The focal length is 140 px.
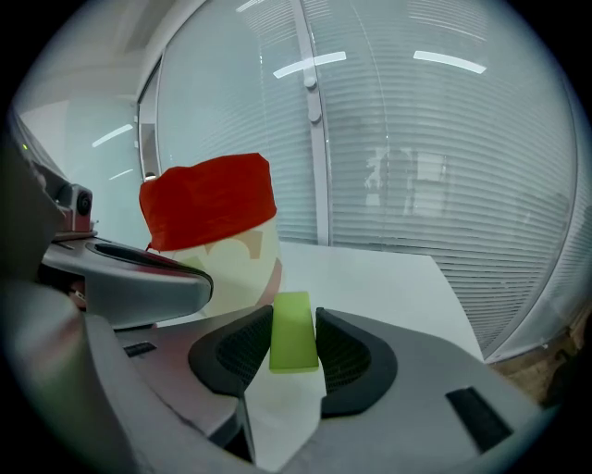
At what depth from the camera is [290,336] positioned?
0.290 ft

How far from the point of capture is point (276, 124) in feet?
1.079

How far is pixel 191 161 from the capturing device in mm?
525

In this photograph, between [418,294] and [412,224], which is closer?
[418,294]

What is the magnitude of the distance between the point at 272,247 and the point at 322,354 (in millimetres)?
126

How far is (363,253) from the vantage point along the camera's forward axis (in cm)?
31.4

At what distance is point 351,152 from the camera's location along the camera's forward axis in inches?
11.43

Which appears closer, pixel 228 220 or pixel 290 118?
pixel 228 220

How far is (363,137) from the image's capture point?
0.265 meters

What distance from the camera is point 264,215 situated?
0.500 ft

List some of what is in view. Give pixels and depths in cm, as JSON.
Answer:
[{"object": "red fabric bucket", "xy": [210, 208], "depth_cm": 11.0}, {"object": "light green block", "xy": [293, 331], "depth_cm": 9.2}]

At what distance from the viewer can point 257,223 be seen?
0.146 meters

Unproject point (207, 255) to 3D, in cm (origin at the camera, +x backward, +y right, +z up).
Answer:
(-12.0, -8.5, -1.7)

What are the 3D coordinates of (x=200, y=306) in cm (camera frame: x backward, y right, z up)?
(-8.0, -6.7, -4.8)

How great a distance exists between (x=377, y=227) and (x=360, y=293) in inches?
8.03

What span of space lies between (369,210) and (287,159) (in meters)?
0.261

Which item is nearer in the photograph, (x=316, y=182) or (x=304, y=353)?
(x=304, y=353)

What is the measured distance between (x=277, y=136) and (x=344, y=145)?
0.187 metres
